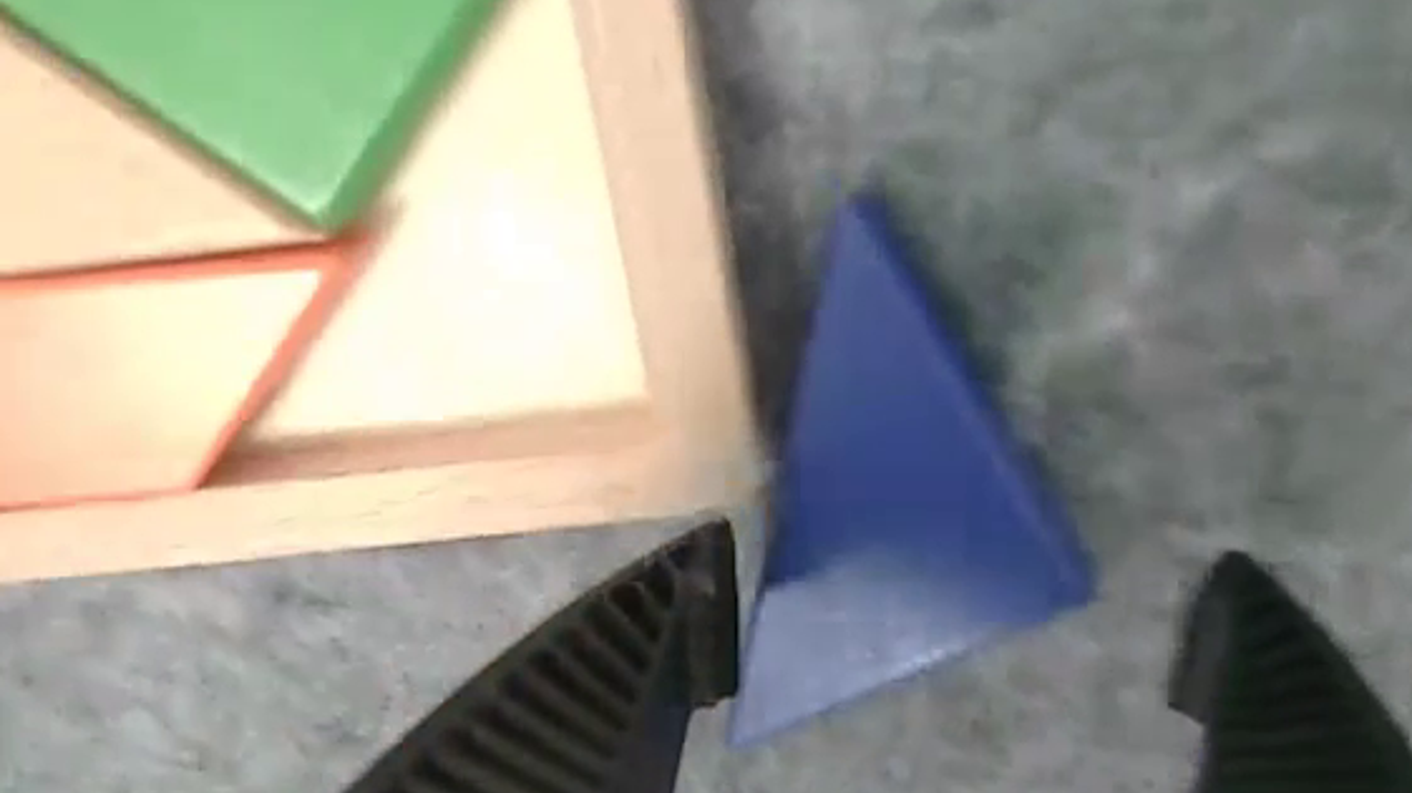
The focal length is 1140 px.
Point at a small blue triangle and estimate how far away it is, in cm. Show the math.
Location: (924, 545)
Endpoints: (781, 466), (1065, 523)
Size in the image = √((1065 − 781)² + (523 − 466)²) = 290 px
Actual size ≈ 3.3 cm
Distance = focal length × actual size ÷ size in the image = 1140 × 3.3 ÷ 290 = 13.0 cm
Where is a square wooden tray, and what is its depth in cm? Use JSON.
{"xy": [529, 366], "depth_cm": 13.2}
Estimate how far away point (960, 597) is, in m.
0.13
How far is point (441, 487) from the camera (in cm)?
13.2
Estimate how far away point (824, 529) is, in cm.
13.2
